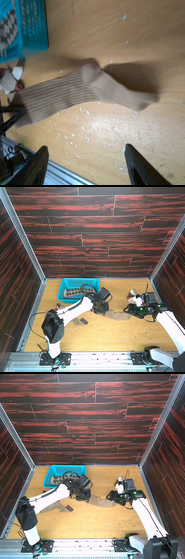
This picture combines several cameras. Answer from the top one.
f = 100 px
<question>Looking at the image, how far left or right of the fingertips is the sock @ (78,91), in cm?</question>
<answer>left by 1.2 centimeters</answer>
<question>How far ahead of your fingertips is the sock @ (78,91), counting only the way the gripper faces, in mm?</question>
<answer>around 149 millimeters</answer>
